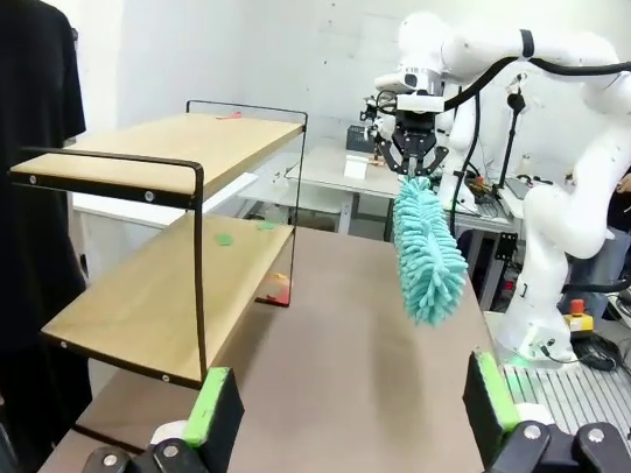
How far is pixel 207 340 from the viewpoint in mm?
414

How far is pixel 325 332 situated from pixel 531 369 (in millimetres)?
518

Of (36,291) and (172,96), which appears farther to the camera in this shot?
(172,96)

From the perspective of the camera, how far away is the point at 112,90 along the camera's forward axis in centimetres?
177.9

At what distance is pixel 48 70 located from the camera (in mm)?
585

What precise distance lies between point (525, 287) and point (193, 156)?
2.627ft

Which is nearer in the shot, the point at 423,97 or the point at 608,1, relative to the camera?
the point at 423,97

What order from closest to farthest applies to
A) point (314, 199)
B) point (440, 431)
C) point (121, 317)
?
point (121, 317) → point (440, 431) → point (314, 199)

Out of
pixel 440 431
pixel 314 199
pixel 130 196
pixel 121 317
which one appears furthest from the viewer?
pixel 314 199

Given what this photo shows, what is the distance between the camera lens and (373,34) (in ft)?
10.068

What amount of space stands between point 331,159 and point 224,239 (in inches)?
67.45

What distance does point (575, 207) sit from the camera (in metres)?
0.764

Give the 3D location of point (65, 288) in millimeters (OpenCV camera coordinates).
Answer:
(-470, 92, 693)

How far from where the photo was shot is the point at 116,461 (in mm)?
84

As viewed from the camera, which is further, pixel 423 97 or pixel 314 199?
pixel 314 199

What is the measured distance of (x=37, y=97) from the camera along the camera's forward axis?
1.860 feet

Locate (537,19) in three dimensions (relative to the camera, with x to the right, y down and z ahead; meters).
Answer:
(1.770, -1.787, 2.764)

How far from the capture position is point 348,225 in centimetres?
206.4

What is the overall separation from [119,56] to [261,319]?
164.5cm

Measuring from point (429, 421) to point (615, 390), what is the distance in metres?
0.621

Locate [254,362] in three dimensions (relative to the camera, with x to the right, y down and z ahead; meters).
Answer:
(-0.094, 0.194, 0.624)

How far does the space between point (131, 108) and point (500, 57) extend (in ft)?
6.053

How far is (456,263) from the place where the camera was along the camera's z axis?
440 millimetres
